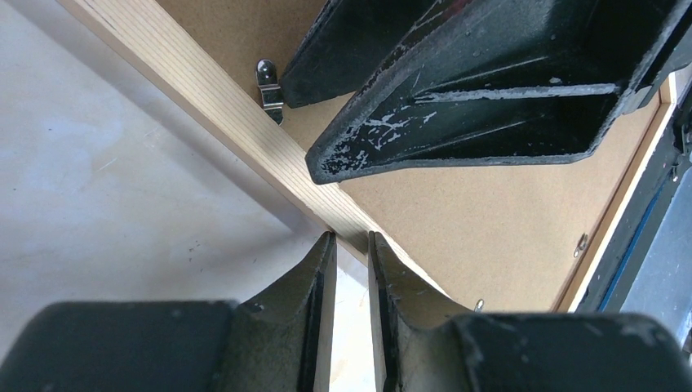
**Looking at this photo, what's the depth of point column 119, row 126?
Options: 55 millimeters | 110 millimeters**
110 millimeters

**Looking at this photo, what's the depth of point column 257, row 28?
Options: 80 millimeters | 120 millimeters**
120 millimeters

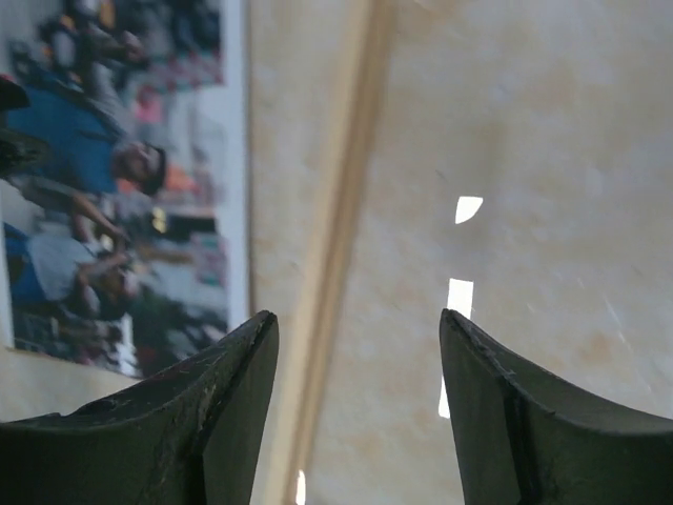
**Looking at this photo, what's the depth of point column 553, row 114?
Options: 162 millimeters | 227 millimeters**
227 millimeters

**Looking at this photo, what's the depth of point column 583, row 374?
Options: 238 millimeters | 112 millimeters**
238 millimeters

